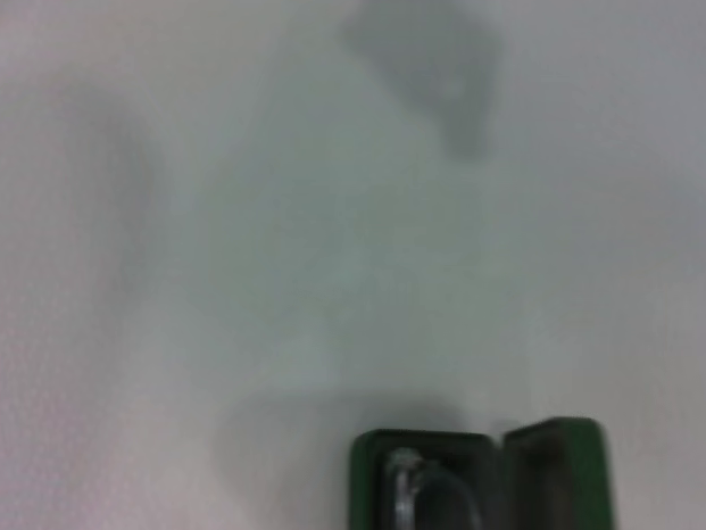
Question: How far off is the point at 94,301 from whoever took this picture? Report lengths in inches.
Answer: 10.8

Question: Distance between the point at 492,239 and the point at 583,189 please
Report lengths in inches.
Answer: 3.3

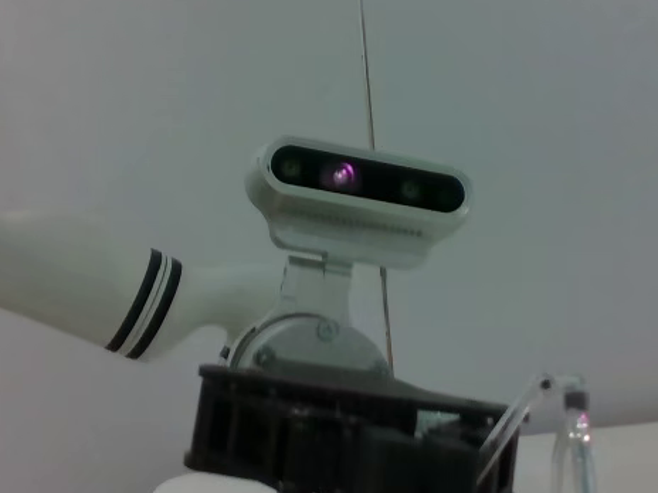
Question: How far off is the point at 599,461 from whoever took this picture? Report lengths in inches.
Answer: 31.3

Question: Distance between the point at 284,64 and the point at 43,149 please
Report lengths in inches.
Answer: 8.5

